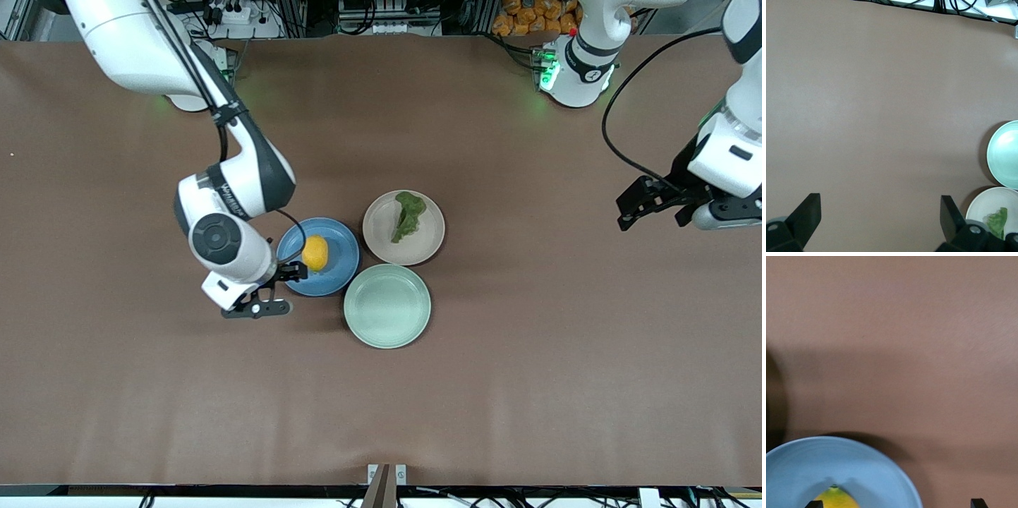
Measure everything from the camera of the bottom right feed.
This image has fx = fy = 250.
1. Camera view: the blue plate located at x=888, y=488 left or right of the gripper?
For the blue plate located at x=888, y=488, it's left.
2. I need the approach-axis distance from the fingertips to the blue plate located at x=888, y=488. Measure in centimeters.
10.7 centimeters forward.
